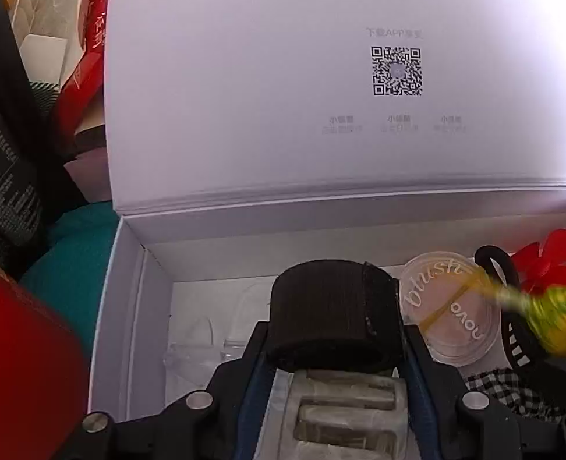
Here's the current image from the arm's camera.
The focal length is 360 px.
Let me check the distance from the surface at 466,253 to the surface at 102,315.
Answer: approx. 6.2 inches
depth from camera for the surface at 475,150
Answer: approx. 4.6 inches
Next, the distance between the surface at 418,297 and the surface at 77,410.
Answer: approx. 6.3 inches
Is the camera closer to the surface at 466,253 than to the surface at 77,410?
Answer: no
